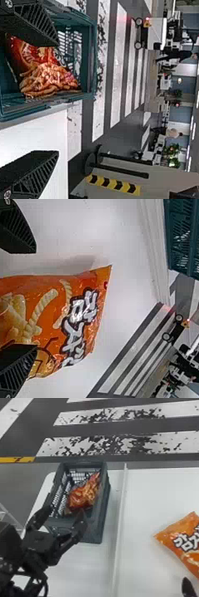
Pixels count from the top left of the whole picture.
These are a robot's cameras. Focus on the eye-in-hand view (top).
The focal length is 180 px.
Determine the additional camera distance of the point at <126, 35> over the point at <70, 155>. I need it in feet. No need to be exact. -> Roughly 5 feet.
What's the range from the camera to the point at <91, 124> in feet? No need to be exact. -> Roughly 9 feet.
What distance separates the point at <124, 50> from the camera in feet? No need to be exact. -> Roughly 12 feet.
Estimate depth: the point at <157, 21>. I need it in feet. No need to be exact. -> Roughly 13 feet.
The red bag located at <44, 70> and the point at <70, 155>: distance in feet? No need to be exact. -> Roughly 6 feet.
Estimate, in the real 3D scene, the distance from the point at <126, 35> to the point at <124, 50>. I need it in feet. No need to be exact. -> Roughly 1 foot.
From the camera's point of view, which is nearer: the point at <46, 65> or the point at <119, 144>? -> The point at <46, 65>.
